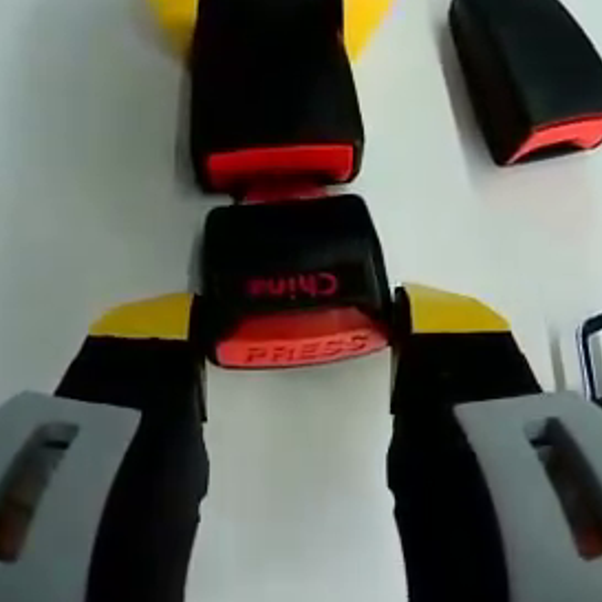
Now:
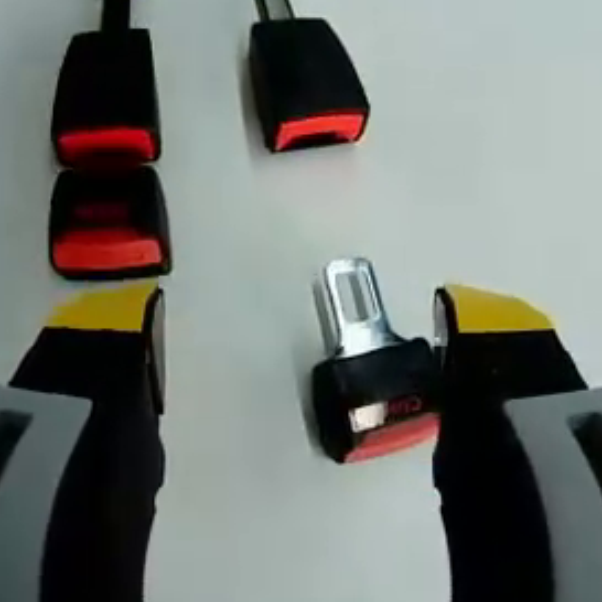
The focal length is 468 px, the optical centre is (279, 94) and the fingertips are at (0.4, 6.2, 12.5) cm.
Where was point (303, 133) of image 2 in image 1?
[552, 141]
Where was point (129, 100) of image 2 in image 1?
[313, 96]
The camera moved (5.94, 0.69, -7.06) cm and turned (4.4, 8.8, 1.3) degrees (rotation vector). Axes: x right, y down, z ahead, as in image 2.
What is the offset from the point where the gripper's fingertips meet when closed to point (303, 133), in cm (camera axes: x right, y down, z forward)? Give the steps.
Same point in image 1: (552, 141)
Lens distortion: too large to triangulate
Depth ≈ 22.3 cm
Right of the camera = (x - centre x) × depth / focal length = (303 - 279) × 22.3 / 468 = 1.1 cm
Down from the camera = (y - centre y) × depth / focal length = (133 - 94) × 22.3 / 468 = 1.9 cm
Offset = (right, down, depth) - fingertips = (1.1, 1.9, 22.3) - (0.4, 6.2, 12.5) = (0.7, -4.3, 9.8) cm
Is that point where the fingertips would close? no
